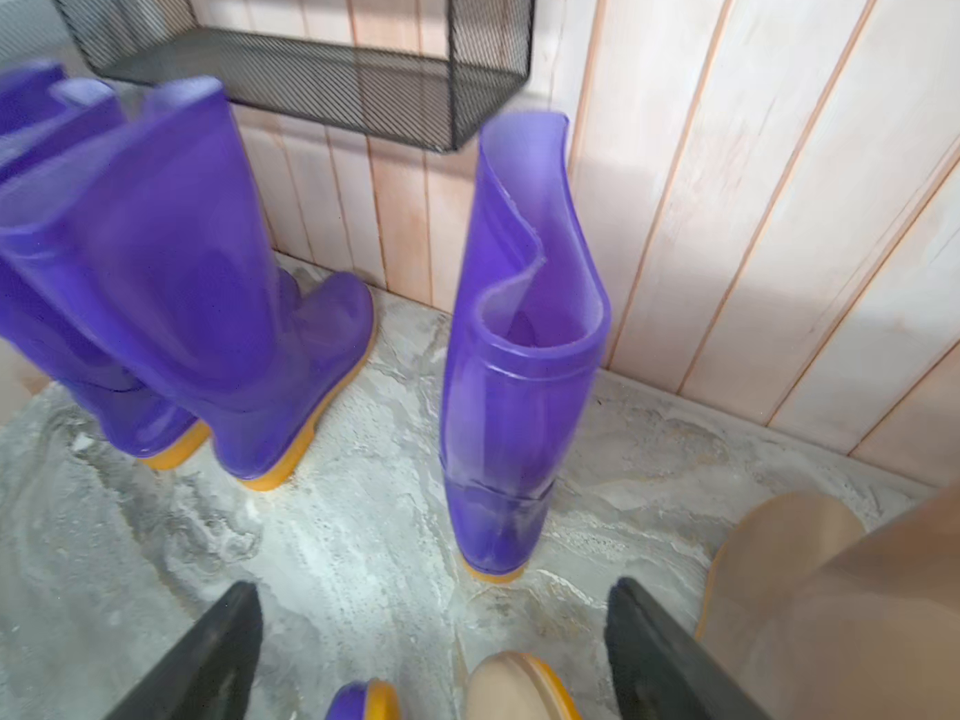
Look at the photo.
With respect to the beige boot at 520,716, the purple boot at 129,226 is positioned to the left in the frame.
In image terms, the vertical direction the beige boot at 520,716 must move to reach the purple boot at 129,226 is up.
